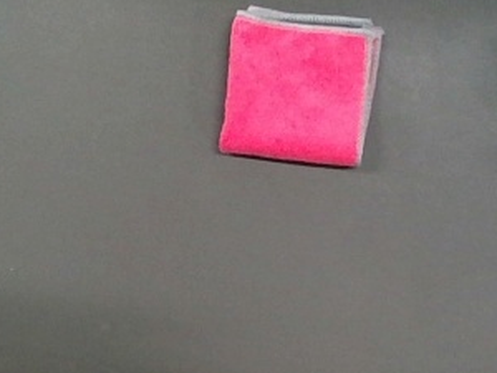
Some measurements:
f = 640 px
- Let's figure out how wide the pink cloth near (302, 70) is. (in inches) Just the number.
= 4.7
